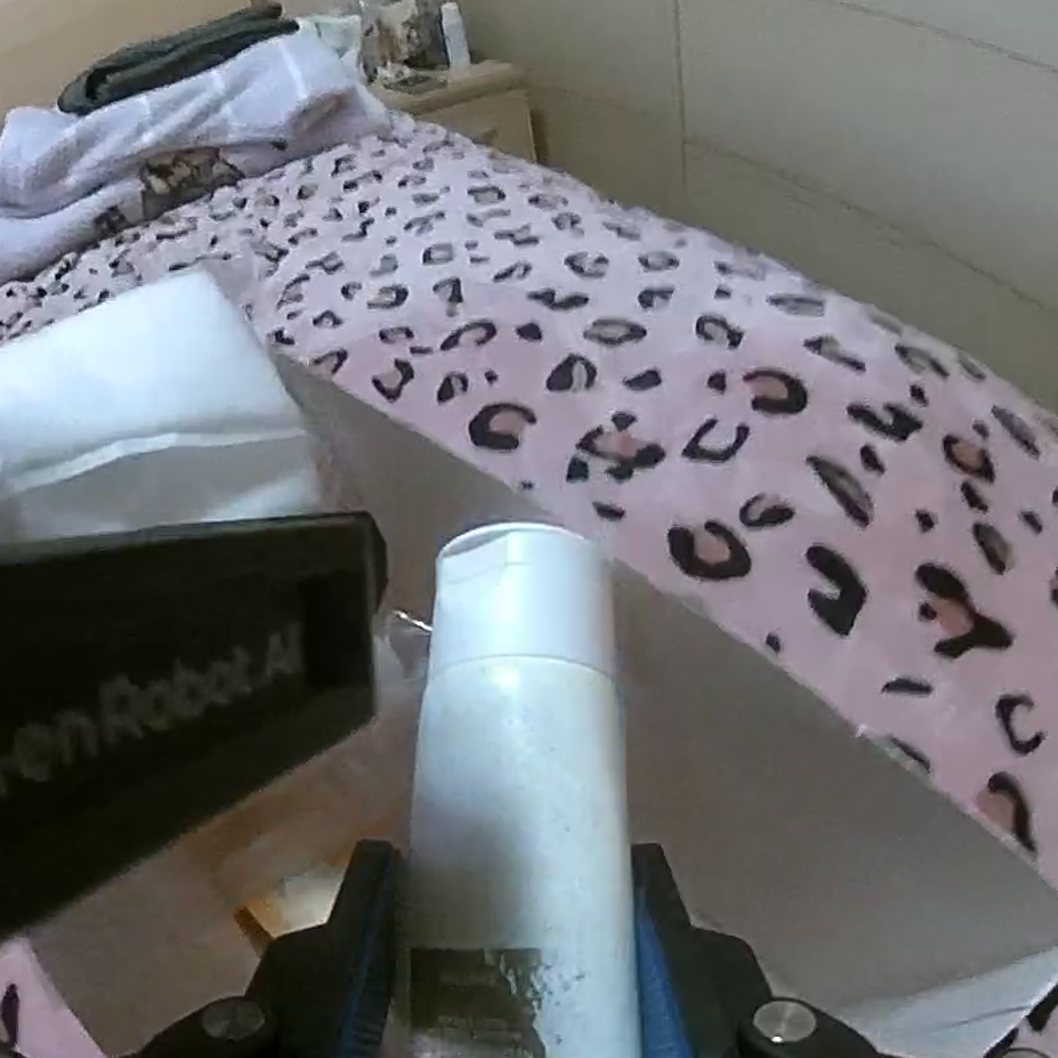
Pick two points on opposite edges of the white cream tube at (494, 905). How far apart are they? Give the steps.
True size ~ 3.0 cm
Edges: (400, 912), (631, 895)
Size in pixels = sqrt((631 - 400)**2 + (912 - 895)**2) = 232 px
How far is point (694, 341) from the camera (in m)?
0.431
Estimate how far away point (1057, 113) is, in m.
0.586
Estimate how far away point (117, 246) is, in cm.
75.2
